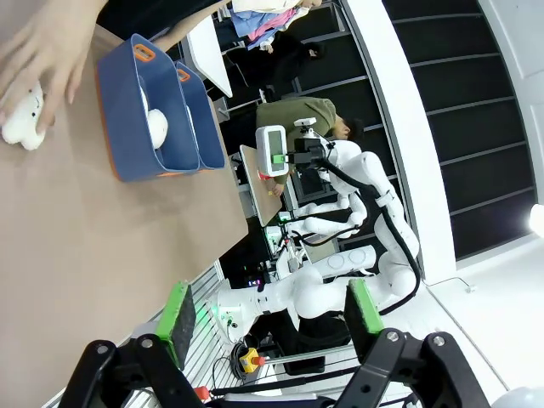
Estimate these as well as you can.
<question>Which is nearer to the camera, would you say: the surface at (422, 112) or the surface at (128, 221)?</question>
<answer>the surface at (128, 221)</answer>
<question>Note to self: check how much farther the surface at (504, 100) is from the camera than the surface at (150, 150).</question>
<answer>319 cm</answer>
<question>hey which is further back, the surface at (129, 293) or the surface at (100, 359)</question>
<answer>the surface at (129, 293)</answer>
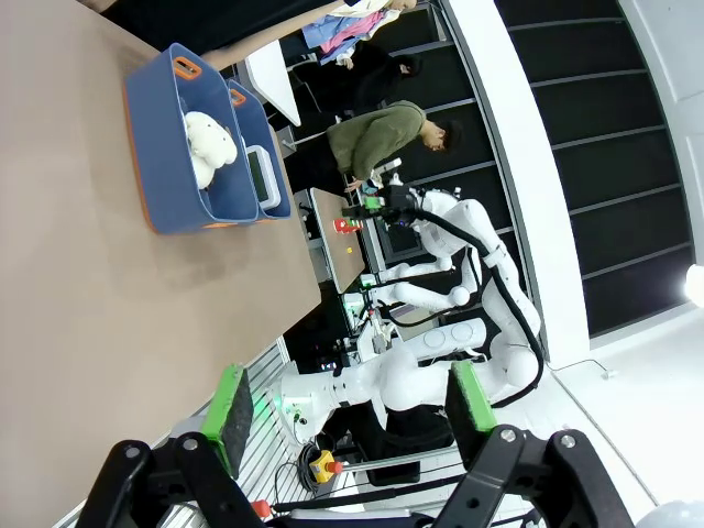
<question>Which is nearer to the camera, would you say: the surface at (173, 263) or the surface at (612, 195)?</question>
<answer>the surface at (173, 263)</answer>
<question>Note to self: check how much farther the surface at (325, 454) is from the camera than the surface at (255, 393).</question>
<answer>15 cm</answer>
<question>hey which is further back, the surface at (638, 474) or the surface at (56, 306)</question>
<answer>the surface at (638, 474)</answer>
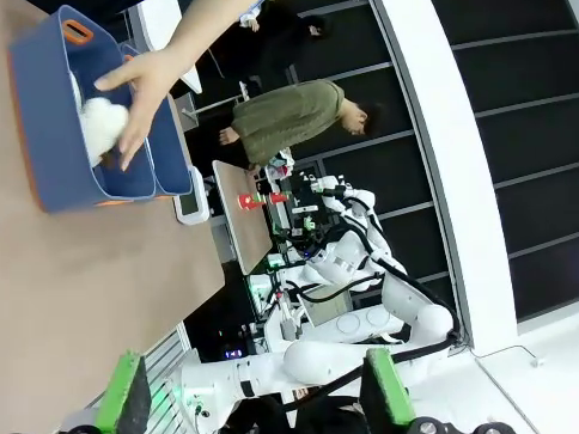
<question>Which is nearer to the camera, would you say: the surface at (487, 273) or the surface at (459, 413)?</question>
<answer>the surface at (459, 413)</answer>
